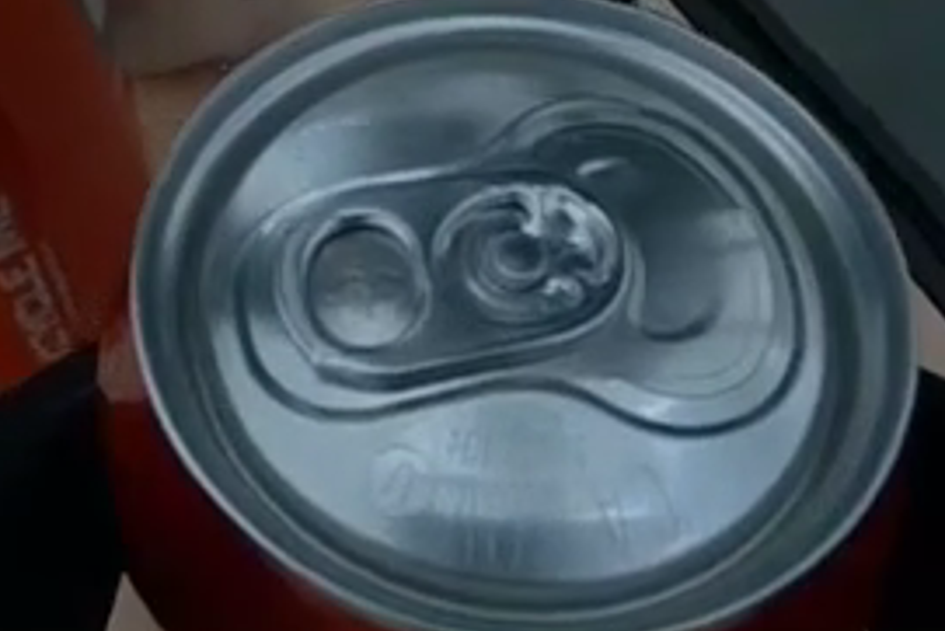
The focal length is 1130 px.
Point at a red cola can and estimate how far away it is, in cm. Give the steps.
Position in the image: (510, 385)
Edge pixels: (109, 404), (911, 404)
Span in pixels = 911 - 109 = 802 px
Physical span ≈ 5.8 cm
Depth = focal length · physical span / span in pixels = 1130 · 5.8 / 802 = 8.2 cm
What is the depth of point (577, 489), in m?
0.077
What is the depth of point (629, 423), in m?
0.079
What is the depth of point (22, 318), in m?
0.177
